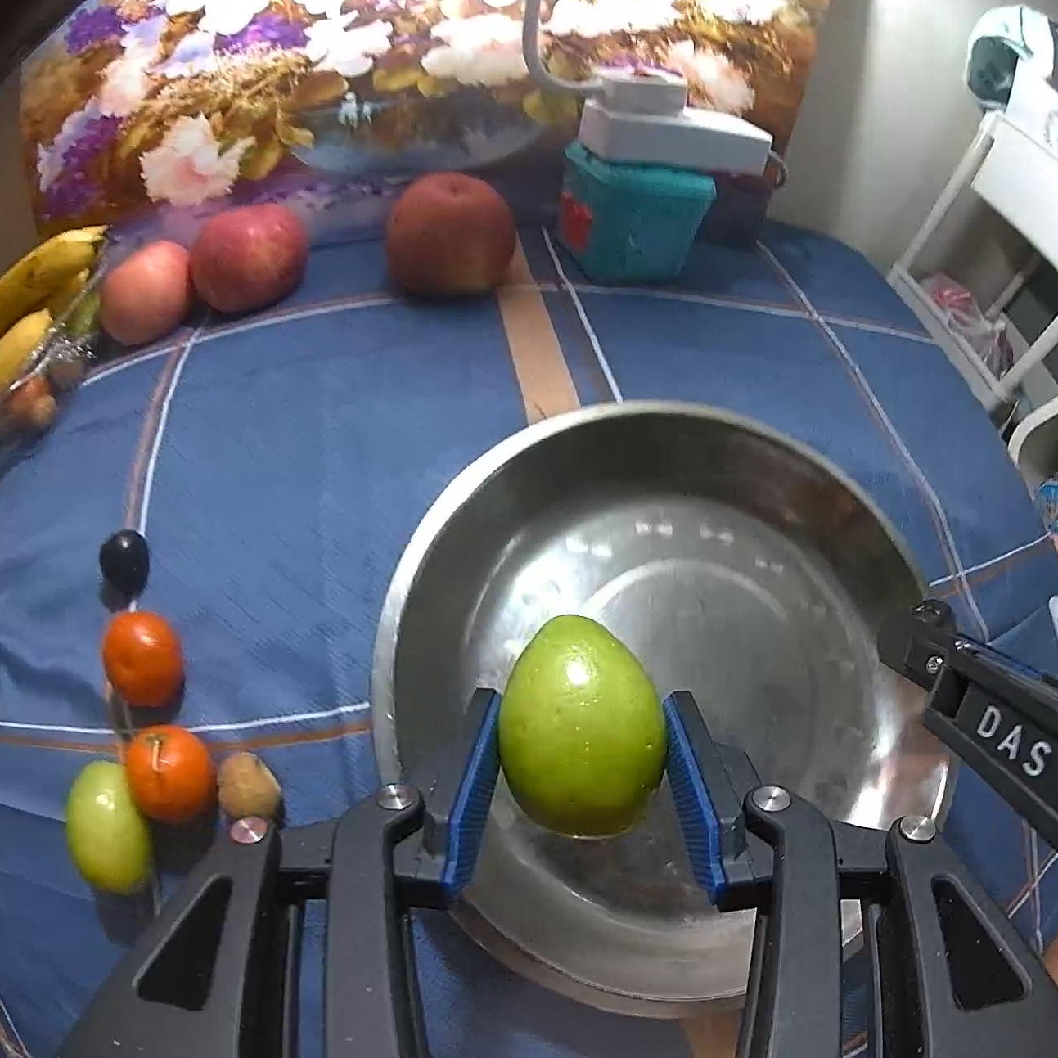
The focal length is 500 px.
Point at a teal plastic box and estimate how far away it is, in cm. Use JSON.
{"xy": [629, 221], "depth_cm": 24.3}
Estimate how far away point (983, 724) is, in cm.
6.3
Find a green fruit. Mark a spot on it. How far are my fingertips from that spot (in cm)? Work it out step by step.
Where the fingertips would meet: at (574, 699), depth ≈ 13.1 cm
Green fruit: at (583, 738), depth ≈ 9.5 cm
Ahead = object depth - fingertip depth = 9.5 - 13.1 = -3.6 cm
Right of the fingertips ≈ 0.2 cm
Down from the fingertips ≈ -0.1 cm
Total distance = √(ahead² + right² + down²) = √((-3.6)² + 0.2² + (-0.1)²) = 3.6 cm
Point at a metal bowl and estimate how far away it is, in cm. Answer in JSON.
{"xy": [747, 572], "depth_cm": 21.5}
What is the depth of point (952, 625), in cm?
14.1
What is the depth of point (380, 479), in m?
0.197
